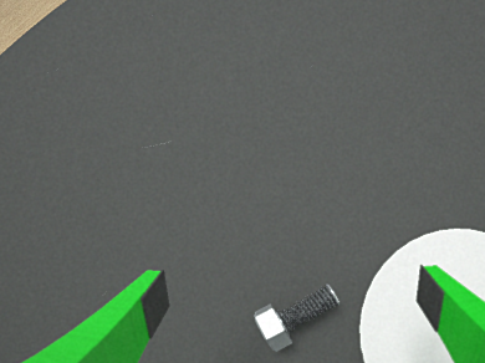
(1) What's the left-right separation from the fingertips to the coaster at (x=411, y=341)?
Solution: 5.4 cm to the right.
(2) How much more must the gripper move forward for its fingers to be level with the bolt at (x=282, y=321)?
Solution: Around 3.9 cm.
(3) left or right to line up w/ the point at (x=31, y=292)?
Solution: Left.
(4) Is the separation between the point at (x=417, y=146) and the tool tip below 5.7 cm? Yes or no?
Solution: No.
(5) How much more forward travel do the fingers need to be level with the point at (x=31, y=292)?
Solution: Around 7.2 cm.
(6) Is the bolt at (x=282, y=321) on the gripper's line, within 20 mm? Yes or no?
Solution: No.
